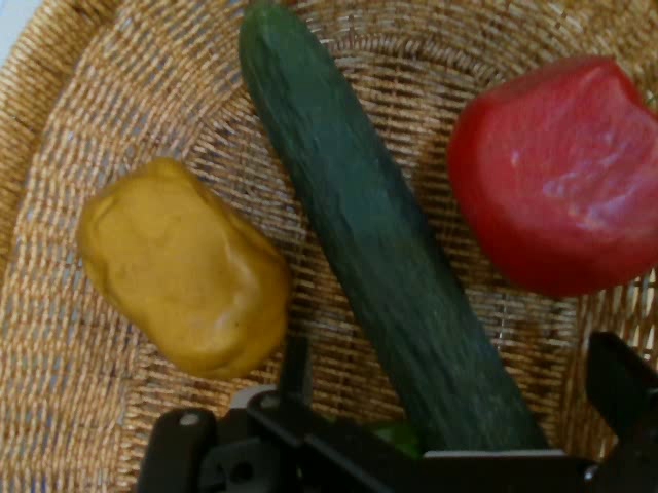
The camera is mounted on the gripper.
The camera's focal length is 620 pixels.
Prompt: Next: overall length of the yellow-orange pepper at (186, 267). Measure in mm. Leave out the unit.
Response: 89

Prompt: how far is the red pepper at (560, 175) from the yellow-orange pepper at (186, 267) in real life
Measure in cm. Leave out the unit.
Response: 12.7

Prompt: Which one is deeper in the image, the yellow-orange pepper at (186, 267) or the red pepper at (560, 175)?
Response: yellow-orange pepper

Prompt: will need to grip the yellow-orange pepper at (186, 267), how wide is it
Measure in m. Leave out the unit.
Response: 0.053

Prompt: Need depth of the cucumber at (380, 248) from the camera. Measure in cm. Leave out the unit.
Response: 21.1

